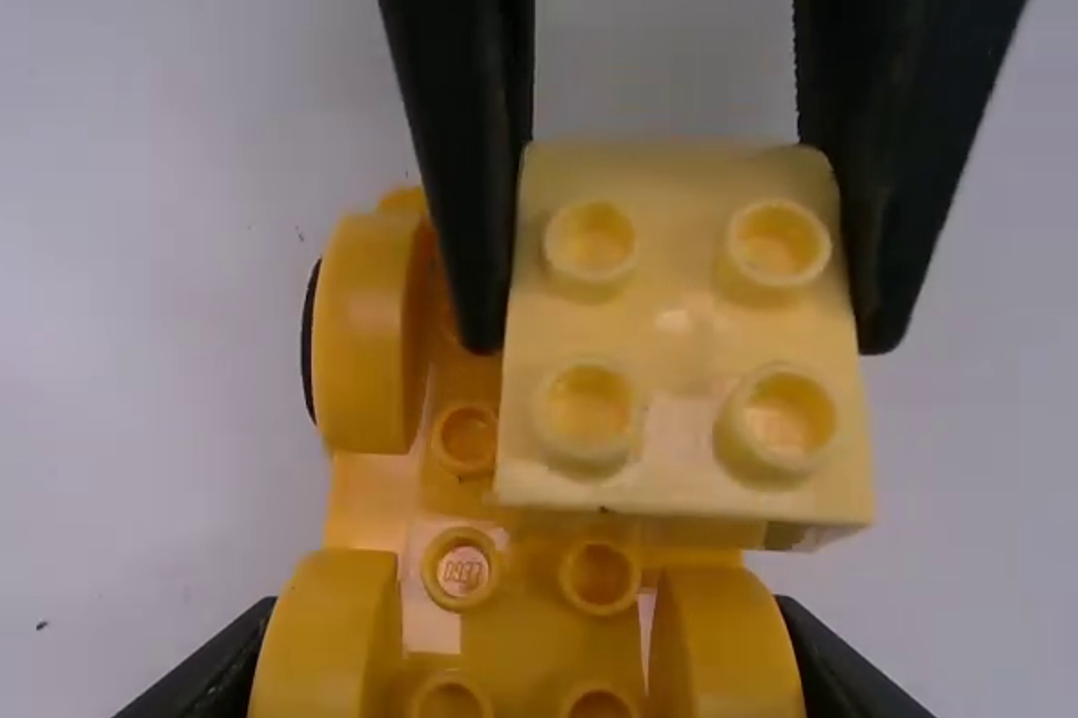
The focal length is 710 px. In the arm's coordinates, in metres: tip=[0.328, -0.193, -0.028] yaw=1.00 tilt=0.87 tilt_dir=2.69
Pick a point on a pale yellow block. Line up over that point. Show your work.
Pale yellow block: at (683, 325)
Going straight down, the gripper lands at: (524, 644)
Offset right in the image ~ 0.022 m
Offset up in the image ~ 0.026 m
Image right, in the arm's axes = (cos(yaw), sin(yaw)) = (cos(1.00), sin(1.00)) = (0.540, 0.841)
Image up, in the arm's axes = (-sin(yaw), cos(yaw)) = (-0.841, 0.540)
Move = offset right * image right + offset up * image up = 0.022 * (0.540, 0.841) + 0.026 * (-0.841, 0.540) = (-0.010, 0.033) m
New position = tip + move = (0.328, -0.193) + (-0.010, 0.033) = (0.318, -0.160) m
Distance to move = sqrt((-0.010)**2 + 0.033**2) = 0.034 m
Lined up to begin with (within 0.02 m)? 0.034 >= 0.02, so no
